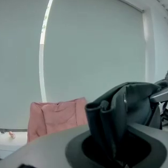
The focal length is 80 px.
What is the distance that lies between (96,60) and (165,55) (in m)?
1.61

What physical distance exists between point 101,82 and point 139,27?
143.9 cm

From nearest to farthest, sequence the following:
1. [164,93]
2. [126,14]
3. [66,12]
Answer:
[164,93] < [66,12] < [126,14]

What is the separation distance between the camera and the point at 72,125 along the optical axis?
89.8cm

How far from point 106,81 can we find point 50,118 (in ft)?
2.87

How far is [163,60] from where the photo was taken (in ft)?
3.70

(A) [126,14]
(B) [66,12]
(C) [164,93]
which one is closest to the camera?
(C) [164,93]

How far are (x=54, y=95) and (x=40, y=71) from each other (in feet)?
1.09

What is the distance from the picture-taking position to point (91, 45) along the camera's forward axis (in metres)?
1.06

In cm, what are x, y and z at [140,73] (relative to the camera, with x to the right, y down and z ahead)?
(108.5, -20.6, 129.0)

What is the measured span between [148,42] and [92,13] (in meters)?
1.21

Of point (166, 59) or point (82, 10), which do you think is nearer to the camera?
point (82, 10)

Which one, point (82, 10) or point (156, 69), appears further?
point (156, 69)

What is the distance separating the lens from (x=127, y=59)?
119.0 centimetres

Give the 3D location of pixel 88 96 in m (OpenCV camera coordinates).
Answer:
(0.059, 0.168, 1.138)

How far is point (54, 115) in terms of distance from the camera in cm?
90.6

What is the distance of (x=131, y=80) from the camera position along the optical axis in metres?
1.25

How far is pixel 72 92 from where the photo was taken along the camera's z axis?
1096 millimetres

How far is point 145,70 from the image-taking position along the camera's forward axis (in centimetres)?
130.7

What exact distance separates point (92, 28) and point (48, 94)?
1058 millimetres

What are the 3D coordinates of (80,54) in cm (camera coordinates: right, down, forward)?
(-5.8, -38.6, 105.2)

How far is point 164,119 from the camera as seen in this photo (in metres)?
1.14

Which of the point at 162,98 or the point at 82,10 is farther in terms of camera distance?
the point at 82,10
